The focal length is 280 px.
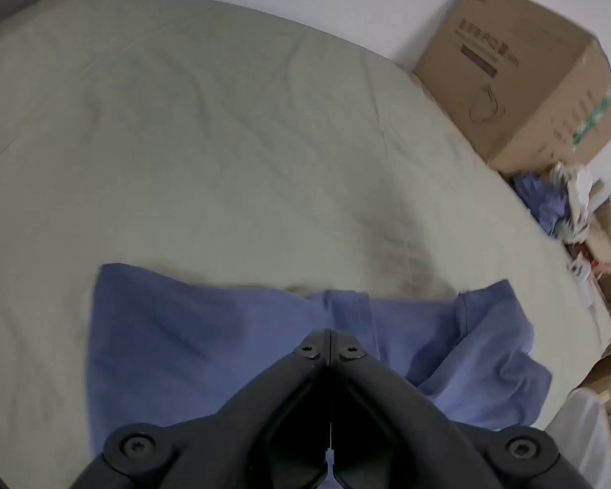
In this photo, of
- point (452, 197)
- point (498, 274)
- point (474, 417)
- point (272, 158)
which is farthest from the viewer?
point (452, 197)

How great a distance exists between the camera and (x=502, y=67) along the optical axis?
56.9cm

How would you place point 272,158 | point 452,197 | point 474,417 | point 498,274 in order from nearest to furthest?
point 474,417, point 272,158, point 498,274, point 452,197

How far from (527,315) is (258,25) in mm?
909

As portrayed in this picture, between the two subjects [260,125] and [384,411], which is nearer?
[384,411]

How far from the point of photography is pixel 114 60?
1.024 feet

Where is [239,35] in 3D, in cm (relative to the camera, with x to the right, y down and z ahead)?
(-16.4, -46.8, 50.8)

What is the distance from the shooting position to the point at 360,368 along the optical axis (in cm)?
8.3

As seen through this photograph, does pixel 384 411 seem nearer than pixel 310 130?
Yes

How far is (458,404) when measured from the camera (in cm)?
19.2

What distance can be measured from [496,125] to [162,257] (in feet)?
2.771

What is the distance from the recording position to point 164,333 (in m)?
0.171

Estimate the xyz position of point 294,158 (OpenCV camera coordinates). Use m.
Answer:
(-0.014, -0.106, 0.333)

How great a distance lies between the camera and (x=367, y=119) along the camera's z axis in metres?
0.477

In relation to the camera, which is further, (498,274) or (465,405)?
(498,274)

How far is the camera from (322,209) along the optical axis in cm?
30.4

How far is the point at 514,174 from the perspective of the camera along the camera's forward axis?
2.254ft

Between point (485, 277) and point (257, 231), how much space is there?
333 mm

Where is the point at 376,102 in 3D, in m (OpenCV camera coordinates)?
(0.153, -0.312, 0.546)

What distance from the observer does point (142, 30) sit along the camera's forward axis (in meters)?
0.390

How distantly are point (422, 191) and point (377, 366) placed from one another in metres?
0.385

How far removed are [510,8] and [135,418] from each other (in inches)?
45.88

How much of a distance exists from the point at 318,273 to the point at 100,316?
0.186 metres
